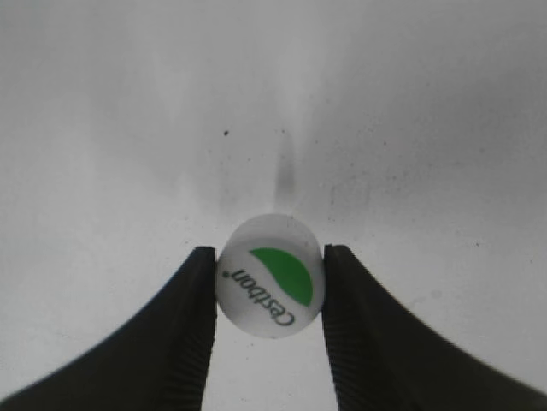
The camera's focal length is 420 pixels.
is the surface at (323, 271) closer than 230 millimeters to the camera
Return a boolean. True
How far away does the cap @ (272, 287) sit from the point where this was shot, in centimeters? The cap @ (272, 287) sits about 11.2 centimeters away.
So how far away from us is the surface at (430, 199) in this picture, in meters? Roughly 0.144 meters.
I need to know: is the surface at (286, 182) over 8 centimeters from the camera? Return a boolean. True
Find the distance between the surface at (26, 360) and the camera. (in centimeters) Depth: 17.6 centimeters.
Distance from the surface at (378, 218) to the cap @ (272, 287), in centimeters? Straight line: 5.3 centimeters.
